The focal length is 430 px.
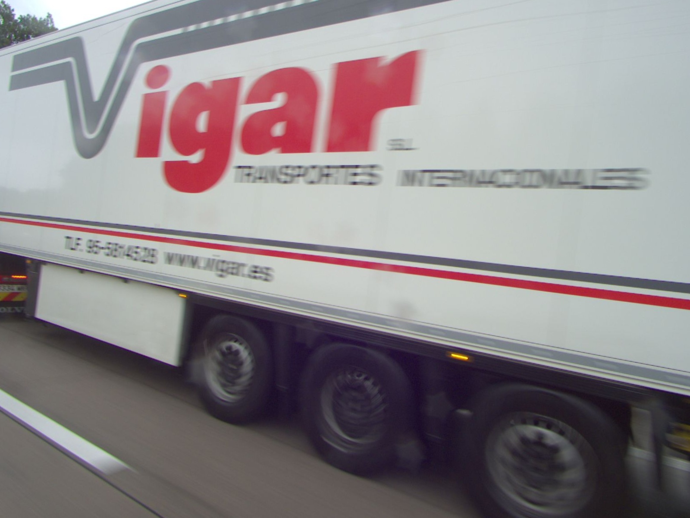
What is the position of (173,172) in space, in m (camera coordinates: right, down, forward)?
(-1.71, -0.82, 4.30)

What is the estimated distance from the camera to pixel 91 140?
200 inches

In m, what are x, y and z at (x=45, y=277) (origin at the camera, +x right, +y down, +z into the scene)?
(-3.29, 0.20, 4.73)

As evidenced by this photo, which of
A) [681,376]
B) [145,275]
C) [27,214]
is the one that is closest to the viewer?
[681,376]

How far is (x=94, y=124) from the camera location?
16.6 ft

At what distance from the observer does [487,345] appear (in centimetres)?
251

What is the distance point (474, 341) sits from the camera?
2.58m

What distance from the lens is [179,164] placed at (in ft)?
13.9

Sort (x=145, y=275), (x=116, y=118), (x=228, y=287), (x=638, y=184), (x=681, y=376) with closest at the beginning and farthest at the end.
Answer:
(x=681, y=376) → (x=638, y=184) → (x=228, y=287) → (x=145, y=275) → (x=116, y=118)

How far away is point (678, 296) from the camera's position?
7.05 feet

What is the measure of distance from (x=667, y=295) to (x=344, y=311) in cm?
194

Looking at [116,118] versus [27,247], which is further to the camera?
[27,247]

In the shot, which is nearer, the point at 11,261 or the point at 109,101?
the point at 109,101

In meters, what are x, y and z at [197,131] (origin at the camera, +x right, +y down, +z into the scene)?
(-1.40, -1.17, 4.12)

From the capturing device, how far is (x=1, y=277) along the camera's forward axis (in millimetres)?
4994

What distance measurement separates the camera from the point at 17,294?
6050mm

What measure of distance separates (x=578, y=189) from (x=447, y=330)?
111 centimetres

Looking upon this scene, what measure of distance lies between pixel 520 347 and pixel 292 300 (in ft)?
5.73

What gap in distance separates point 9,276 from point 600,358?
724cm

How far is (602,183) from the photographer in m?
2.39

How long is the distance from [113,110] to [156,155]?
0.98 m

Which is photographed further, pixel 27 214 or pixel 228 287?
pixel 27 214

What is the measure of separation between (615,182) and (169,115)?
13.1ft
